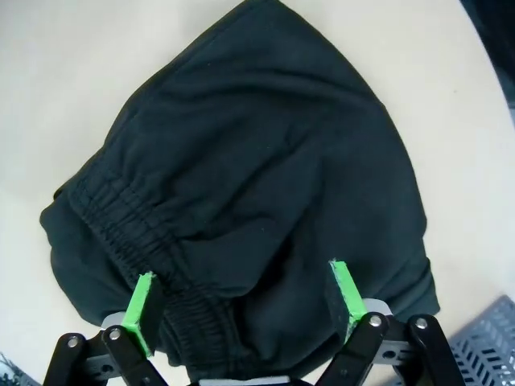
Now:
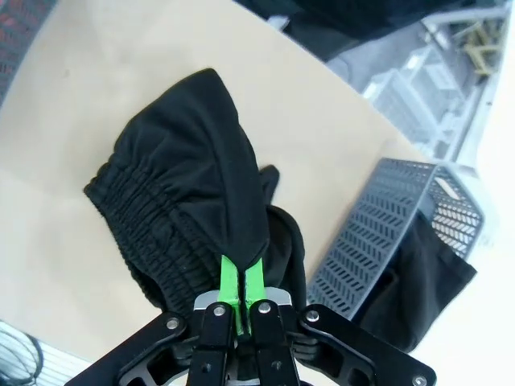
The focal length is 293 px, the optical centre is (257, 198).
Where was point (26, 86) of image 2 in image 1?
out of view
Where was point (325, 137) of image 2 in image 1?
[468, 253]
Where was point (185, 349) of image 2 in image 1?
on the gripper
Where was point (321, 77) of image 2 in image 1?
[508, 159]
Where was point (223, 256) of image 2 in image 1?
moved
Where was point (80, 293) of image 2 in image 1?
[21, 317]
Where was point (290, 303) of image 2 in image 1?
on the gripper
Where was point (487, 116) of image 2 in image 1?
out of view
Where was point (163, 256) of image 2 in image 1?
moved
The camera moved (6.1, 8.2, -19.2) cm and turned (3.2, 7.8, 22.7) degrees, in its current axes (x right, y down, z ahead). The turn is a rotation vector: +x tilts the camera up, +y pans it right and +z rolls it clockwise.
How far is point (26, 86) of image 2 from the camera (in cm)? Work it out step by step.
Same point in image 1: out of view, so can't triangulate
Depth: about 27.2 cm
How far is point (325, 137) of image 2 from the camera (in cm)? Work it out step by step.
Same point in image 1: (468, 253)
Lens distortion: too large to triangulate
Depth: about 41.9 cm
